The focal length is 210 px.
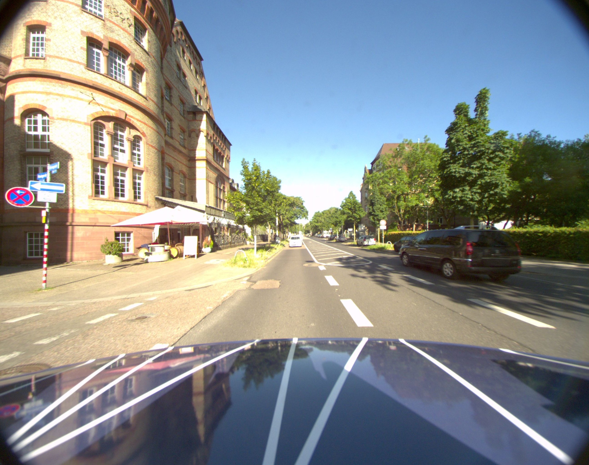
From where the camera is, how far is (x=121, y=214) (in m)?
13.6

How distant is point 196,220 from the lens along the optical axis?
46.5 ft

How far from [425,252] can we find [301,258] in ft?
26.6

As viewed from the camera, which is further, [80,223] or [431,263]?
[80,223]

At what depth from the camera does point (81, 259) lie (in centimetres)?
1220

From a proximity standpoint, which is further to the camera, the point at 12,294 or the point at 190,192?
the point at 190,192

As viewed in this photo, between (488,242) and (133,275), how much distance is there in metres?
12.8

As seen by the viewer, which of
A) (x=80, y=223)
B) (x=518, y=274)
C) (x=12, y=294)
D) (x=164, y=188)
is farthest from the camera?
(x=164, y=188)

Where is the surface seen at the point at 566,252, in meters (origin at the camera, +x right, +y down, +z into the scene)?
(13.26, 0.87, 10.12)

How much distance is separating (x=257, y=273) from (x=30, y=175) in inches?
587

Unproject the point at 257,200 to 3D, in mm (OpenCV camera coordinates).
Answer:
(-2334, -2097, 12548)

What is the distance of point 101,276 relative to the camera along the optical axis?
29.3 ft

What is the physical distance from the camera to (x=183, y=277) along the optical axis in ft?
27.4

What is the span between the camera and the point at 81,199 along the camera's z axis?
12286 mm

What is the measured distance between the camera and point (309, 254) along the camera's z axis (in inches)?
677

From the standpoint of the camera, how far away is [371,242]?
1021 inches

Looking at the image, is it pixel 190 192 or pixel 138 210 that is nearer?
pixel 138 210

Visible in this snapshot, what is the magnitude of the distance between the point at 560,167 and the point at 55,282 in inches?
1625

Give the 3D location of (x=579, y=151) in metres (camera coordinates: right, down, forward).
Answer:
(38.57, -11.28, 28.10)

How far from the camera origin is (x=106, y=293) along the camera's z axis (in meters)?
6.64

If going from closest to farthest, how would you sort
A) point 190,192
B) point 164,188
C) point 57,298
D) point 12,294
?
point 57,298 → point 12,294 → point 164,188 → point 190,192

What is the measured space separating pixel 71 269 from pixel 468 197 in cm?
2038

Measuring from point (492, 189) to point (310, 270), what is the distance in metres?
9.15
